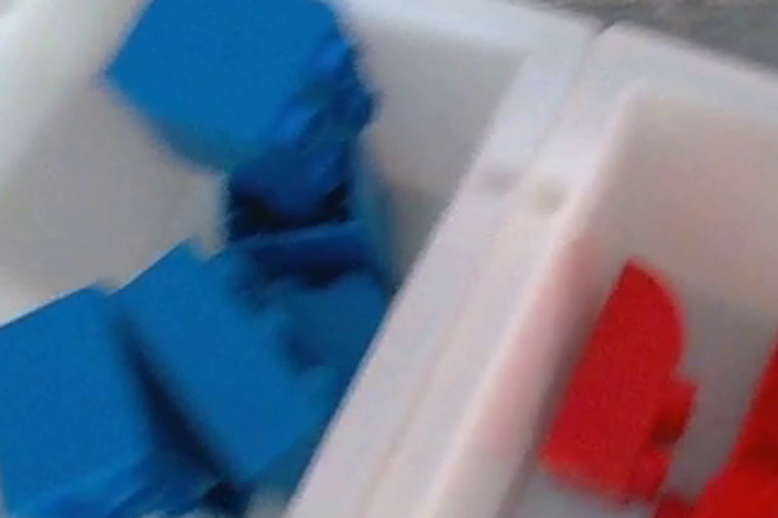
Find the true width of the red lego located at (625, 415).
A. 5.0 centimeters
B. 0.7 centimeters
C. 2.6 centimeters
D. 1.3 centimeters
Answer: C. 2.6 centimeters
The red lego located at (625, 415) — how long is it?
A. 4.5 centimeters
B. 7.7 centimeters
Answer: A. 4.5 centimeters
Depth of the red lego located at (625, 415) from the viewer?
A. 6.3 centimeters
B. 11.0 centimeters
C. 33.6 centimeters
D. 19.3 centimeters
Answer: D. 19.3 centimeters
